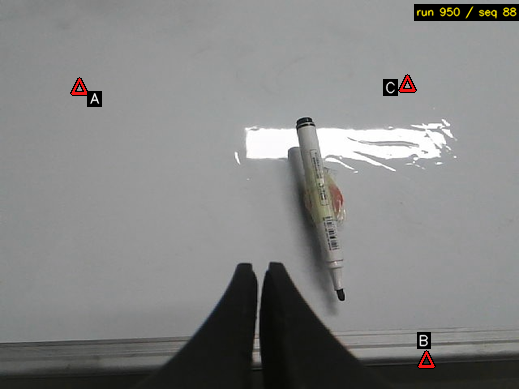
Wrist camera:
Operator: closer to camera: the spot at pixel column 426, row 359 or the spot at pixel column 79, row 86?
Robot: the spot at pixel column 426, row 359
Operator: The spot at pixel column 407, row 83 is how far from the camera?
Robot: 369 mm
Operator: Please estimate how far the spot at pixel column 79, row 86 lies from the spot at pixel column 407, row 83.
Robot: 288 mm
